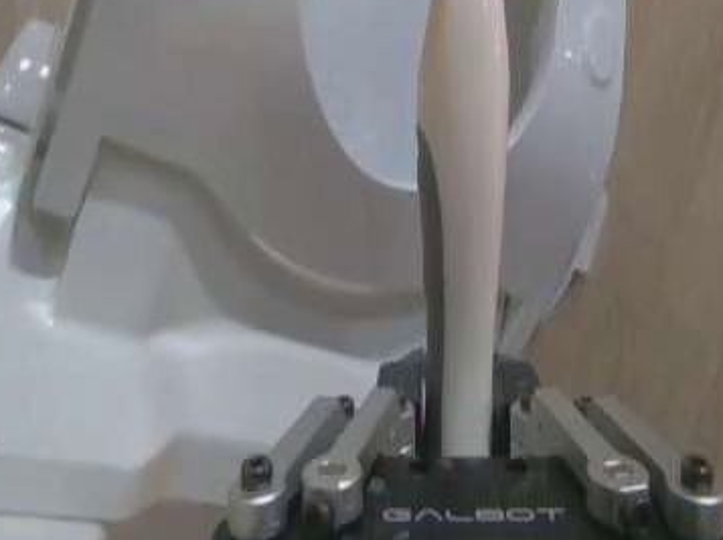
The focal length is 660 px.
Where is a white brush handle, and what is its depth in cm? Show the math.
Pixel: (458, 270)
Edges: (420, 188), (503, 188)
Span in the image = 503 - 420 = 83 px
Actual span: about 2.1 cm
Distance from the camera = focal length * actual span / span in the image = 660 * 2.1 / 83 = 16.7 cm
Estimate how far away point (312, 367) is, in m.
0.474
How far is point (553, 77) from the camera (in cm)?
49.3
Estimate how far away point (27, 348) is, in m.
0.352
